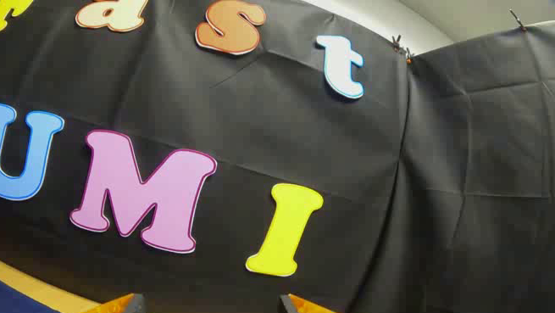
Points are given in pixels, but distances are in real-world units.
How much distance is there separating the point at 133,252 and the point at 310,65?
823mm

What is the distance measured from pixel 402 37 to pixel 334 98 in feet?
2.478

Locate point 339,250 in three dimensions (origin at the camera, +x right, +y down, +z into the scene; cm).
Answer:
(20.2, 31.6, 77.2)

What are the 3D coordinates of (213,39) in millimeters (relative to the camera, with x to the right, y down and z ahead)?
(-179, -418, 760)

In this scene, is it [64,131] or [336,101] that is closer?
[64,131]

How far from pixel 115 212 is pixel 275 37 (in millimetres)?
780

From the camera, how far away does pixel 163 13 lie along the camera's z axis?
28.85 inches

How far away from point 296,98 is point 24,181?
2.752 ft

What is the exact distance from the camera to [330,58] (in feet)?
2.886

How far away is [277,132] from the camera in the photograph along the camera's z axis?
0.749 metres

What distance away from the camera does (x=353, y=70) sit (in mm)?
906

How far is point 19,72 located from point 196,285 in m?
0.909

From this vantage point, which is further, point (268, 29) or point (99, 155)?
point (268, 29)

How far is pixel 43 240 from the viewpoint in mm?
513

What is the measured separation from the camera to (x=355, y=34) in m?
0.987

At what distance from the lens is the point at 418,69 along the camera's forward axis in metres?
1.000

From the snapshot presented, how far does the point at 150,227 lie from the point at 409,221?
790mm

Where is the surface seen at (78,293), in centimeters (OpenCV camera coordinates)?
(-56.8, 46.8, 54.4)

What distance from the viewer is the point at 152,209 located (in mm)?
615

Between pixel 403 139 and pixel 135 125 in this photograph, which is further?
pixel 403 139

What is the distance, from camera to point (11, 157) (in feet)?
1.575
